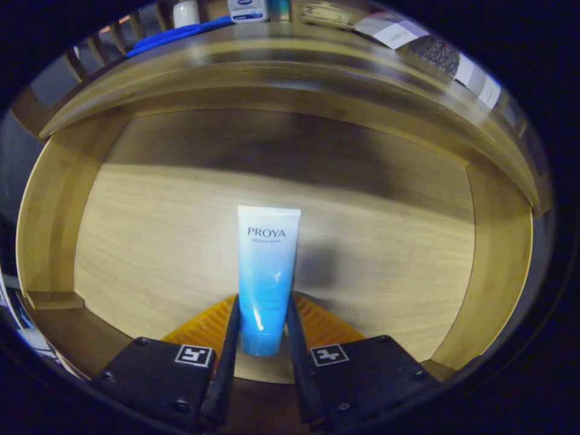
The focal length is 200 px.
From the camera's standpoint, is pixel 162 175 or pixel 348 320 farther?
pixel 162 175

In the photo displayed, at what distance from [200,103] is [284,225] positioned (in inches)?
7.85

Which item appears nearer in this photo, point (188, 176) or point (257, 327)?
point (257, 327)

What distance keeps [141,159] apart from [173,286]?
0.538ft

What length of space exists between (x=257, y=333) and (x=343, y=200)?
137mm

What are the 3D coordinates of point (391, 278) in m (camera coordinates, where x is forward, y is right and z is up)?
(0.147, 0.092, -0.061)

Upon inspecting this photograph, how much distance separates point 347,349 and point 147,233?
0.18 metres

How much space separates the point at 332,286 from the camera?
14.4 cm

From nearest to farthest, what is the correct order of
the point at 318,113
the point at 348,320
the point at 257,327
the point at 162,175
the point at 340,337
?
the point at 340,337 → the point at 257,327 → the point at 348,320 → the point at 162,175 → the point at 318,113

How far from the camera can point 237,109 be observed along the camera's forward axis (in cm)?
18.6

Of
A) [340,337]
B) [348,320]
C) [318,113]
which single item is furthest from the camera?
[318,113]

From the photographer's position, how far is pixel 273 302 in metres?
0.11

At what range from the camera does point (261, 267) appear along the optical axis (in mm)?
109

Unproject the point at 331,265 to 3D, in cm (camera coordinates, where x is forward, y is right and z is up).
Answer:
(14.9, 3.4, -4.4)

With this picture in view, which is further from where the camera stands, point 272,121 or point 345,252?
point 272,121

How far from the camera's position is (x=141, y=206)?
15.0 cm

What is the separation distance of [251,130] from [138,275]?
201mm

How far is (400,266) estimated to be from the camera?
0.15 meters

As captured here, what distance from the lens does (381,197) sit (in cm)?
16.6

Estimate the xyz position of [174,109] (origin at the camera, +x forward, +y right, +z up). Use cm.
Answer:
(17.8, -14.3, 16.3)

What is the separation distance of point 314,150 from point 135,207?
19.0cm

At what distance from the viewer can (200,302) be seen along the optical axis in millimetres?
134

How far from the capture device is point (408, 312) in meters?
0.14
